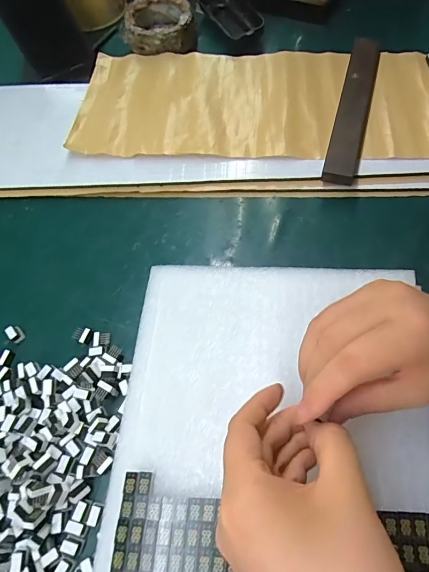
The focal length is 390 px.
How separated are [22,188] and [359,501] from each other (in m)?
0.411

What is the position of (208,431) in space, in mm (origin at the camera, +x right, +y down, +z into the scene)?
(-2, 95, 270)

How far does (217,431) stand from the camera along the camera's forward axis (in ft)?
0.882

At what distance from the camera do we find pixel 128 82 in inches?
17.82

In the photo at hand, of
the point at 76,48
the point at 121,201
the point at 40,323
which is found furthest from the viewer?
the point at 76,48

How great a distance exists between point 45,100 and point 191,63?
173 mm

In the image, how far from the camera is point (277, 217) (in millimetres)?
377

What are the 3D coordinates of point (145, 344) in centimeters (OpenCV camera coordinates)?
(-4.9, 4.1, 29.9)

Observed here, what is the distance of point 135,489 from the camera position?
10.26 inches

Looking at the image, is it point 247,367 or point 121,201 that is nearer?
point 247,367

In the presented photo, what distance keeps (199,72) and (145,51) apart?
0.277ft

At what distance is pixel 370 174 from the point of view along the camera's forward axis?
36.7 centimetres

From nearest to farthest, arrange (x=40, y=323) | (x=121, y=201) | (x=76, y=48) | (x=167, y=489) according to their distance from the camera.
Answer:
(x=167, y=489) → (x=40, y=323) → (x=121, y=201) → (x=76, y=48)

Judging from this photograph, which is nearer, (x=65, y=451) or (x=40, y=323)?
(x=65, y=451)

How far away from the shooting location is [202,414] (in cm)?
27.5

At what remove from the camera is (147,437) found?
0.895ft

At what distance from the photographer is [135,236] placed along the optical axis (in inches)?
15.28

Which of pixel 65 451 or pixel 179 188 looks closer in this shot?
pixel 65 451

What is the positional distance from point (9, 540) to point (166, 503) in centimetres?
11.5

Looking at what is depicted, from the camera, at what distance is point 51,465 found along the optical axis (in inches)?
12.18

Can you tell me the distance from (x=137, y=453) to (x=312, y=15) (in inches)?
21.24

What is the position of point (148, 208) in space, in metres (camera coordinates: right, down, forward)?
(-0.066, -0.081, 0.404)

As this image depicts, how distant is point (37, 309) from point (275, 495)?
0.278 metres
